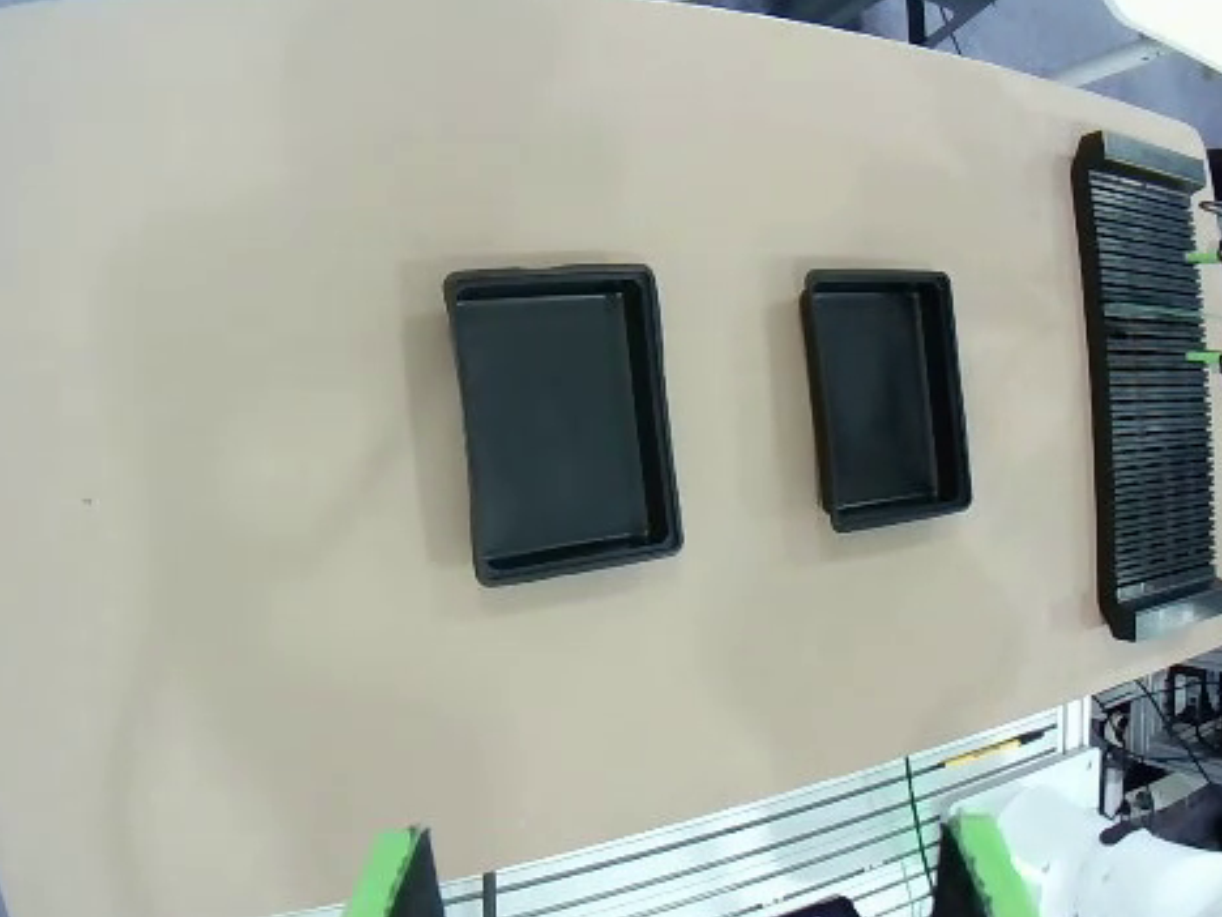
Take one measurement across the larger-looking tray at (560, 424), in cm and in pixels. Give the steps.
Physical span ≈ 19.3 cm
Edges: (548, 267), (580, 574)
Span in the image = sqrt((580 - 548)^2 + (574 - 267)^2) = 309 px
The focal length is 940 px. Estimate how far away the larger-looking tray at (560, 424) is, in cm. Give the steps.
Depth = focal length * physical span / span in the image = 940 * 19.3 / 309 = 58.7 cm
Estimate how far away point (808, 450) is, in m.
0.690
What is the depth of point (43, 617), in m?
0.465
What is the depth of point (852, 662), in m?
0.723
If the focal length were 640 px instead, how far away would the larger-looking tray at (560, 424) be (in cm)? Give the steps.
Depth = focal length * physical span / span in the image = 640 * 19.3 / 309 = 40.0 cm
